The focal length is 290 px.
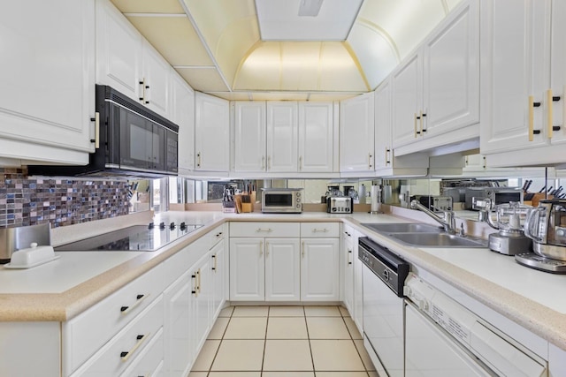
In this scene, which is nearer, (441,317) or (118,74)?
(441,317)

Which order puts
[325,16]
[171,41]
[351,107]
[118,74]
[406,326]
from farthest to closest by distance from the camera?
[351,107] → [325,16] → [171,41] → [118,74] → [406,326]

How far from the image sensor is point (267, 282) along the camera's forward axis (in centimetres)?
287

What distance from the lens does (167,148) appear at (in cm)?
208

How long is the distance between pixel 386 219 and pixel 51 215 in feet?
8.30

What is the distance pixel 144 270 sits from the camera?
45.6 inches

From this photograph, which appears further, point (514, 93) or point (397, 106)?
point (397, 106)

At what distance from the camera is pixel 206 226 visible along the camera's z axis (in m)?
2.23

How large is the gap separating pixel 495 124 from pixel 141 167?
179 centimetres

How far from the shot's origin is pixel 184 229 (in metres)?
2.04

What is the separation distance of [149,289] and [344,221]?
6.28 ft

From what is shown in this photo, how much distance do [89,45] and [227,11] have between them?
1311mm

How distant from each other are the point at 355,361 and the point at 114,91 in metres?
2.22

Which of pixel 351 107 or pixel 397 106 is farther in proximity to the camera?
pixel 351 107

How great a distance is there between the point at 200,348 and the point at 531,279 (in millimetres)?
1838

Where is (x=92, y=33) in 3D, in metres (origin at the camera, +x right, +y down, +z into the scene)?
(-0.92, -0.75, 1.42)

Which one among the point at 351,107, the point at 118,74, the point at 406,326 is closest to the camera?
the point at 406,326

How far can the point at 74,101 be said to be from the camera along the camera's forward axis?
1.28 meters

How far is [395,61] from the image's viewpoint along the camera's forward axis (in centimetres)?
254

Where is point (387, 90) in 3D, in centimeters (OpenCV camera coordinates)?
(91, -85, 255)

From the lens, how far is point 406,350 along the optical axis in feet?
4.50

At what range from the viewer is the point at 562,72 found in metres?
0.95

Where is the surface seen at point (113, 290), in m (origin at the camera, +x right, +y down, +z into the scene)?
(-0.54, 0.33, 0.94)
